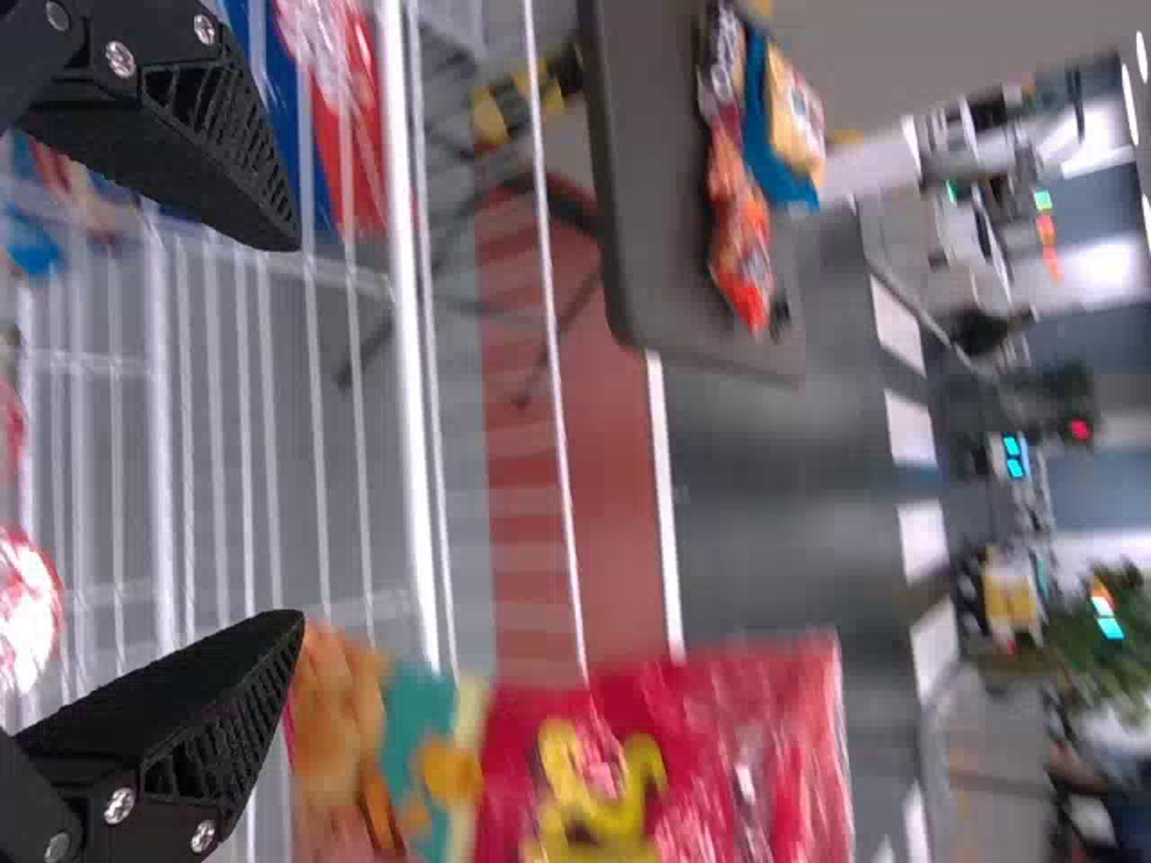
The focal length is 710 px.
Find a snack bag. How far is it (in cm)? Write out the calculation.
Location: (709, 756)
Edges: (378, 749), (844, 749)
Size in pixels = 844 − 378 = 466 px
Actual size ≈ 16.3 cm
Depth = focal length × actual size ÷ size in pixels = 710 × 16.3 ÷ 466 = 24.8 cm
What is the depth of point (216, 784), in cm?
12.3
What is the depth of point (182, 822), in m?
0.113
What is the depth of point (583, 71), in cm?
98.3
